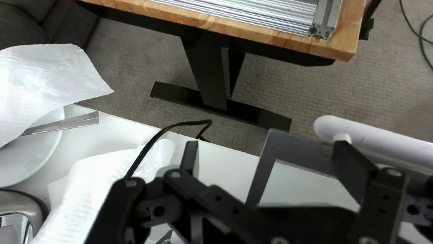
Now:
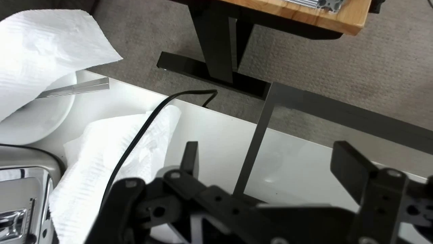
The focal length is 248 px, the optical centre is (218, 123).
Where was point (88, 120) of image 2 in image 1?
[75, 158]
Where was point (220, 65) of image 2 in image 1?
[214, 94]
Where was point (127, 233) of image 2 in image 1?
on the gripper
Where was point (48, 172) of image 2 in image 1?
[28, 218]
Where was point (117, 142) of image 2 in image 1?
[107, 180]
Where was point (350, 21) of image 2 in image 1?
[342, 48]
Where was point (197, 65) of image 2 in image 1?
[191, 94]
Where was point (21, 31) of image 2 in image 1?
[8, 66]
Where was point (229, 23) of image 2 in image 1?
[221, 53]
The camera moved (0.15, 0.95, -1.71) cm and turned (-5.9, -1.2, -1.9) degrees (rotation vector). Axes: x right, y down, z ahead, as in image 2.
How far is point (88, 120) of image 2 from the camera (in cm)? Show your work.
Match in image 1: (75, 158)
Lens distortion: small
Without the rotation = (75, 158) rotated by (5.9, 1.2, 1.9) degrees = (82, 127)
Parallax in y = 127 - 120 = 7 px, too small to triangulate
Depth by eye ~ 38.3 cm
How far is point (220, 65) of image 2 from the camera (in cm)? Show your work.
Match in image 1: (214, 94)
Lens distortion: small
Without the rotation = (214, 94) rotated by (5.9, 1.2, 1.9) degrees = (221, 68)
Parallax in y = 68 - 65 = 3 px, too small to triangulate
Depth by eye ~ 89.0 cm
